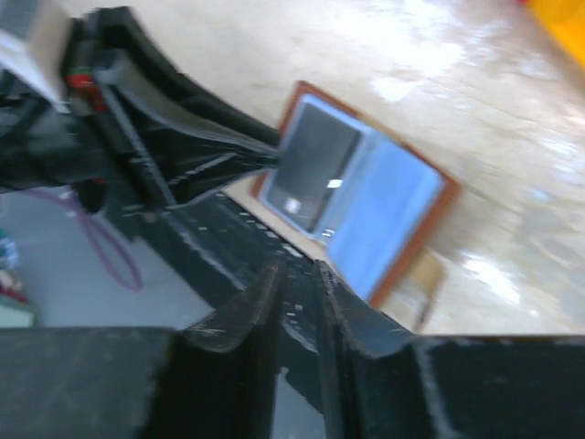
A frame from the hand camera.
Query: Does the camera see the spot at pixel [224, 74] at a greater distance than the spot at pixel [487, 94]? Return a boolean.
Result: true
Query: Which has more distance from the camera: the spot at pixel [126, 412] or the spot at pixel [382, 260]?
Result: The spot at pixel [382, 260], by depth.
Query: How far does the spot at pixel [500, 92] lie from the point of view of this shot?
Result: About 8.0 inches.
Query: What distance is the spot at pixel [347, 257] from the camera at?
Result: Close to 9.8 inches.
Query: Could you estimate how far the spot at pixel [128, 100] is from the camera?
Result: About 6.6 inches from the camera.
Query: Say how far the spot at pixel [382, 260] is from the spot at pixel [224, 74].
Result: Approximately 8.3 inches.
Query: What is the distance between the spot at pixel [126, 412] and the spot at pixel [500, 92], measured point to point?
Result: 9.2 inches
